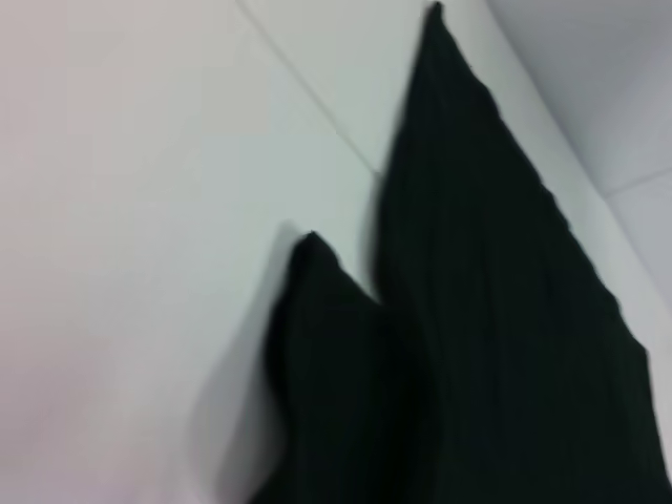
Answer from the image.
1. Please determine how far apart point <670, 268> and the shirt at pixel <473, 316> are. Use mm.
825 mm.
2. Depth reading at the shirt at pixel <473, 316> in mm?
414 mm.
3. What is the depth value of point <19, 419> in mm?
162 mm.
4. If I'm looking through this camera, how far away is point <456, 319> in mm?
392 mm.
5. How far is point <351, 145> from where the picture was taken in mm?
376 mm.
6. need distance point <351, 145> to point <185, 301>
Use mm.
185 mm.
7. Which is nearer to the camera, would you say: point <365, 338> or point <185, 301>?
Point <185, 301>.
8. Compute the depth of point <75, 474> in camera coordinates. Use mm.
168 mm.
